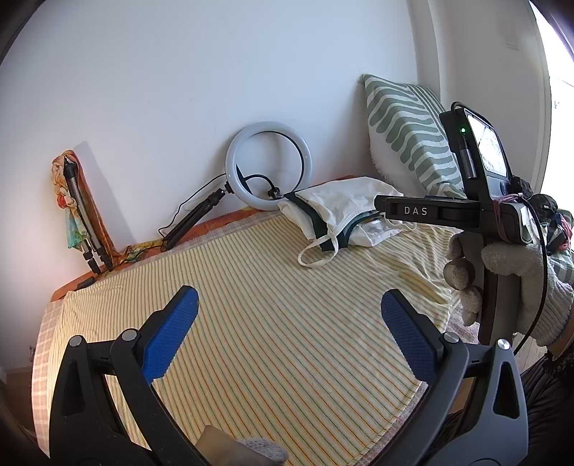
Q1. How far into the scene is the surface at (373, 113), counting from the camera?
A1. Looking through the camera, the surface at (373, 113) is about 70.0 cm away.

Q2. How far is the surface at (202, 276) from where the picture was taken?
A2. The surface at (202, 276) sits 40.6 cm from the camera.

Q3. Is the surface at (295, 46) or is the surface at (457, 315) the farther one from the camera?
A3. Out of the surface at (295, 46) and the surface at (457, 315), the one further from the camera is the surface at (295, 46).

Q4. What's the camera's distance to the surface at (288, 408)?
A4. The photo places the surface at (288, 408) at a depth of 19.1 cm.

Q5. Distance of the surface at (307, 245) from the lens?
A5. The surface at (307, 245) is at a depth of 45.9 cm.

